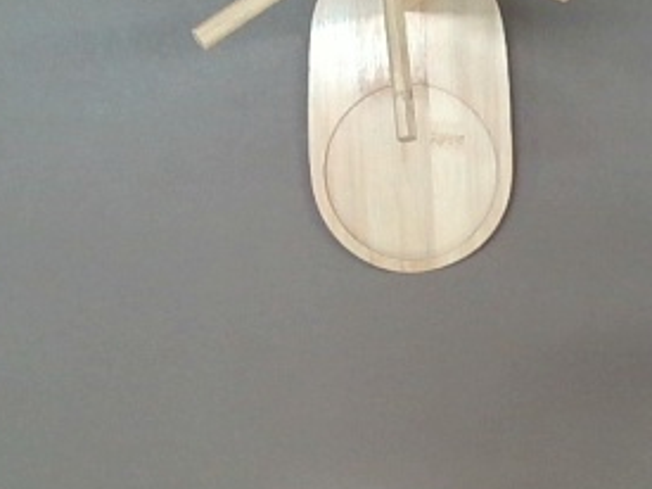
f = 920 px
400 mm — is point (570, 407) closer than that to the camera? No.
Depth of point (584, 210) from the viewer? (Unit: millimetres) 618 mm.
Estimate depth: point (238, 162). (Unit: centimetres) 64.7 cm.
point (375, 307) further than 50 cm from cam Yes.
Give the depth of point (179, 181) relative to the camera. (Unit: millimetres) 655 mm.
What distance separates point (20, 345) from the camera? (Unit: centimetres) 68.8 cm.
